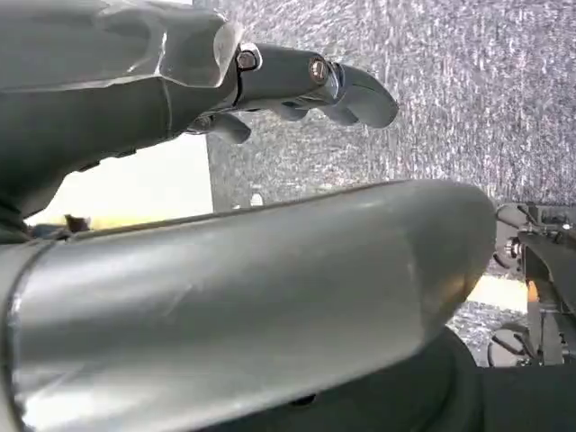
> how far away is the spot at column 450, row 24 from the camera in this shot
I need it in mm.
535
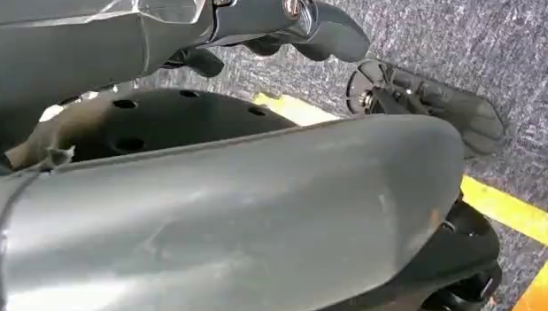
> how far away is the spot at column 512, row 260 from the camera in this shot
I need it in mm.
547
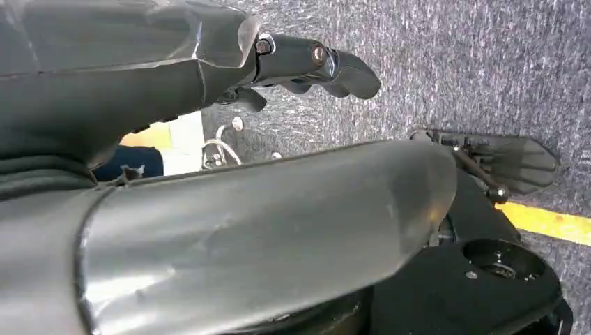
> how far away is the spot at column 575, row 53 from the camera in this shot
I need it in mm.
398
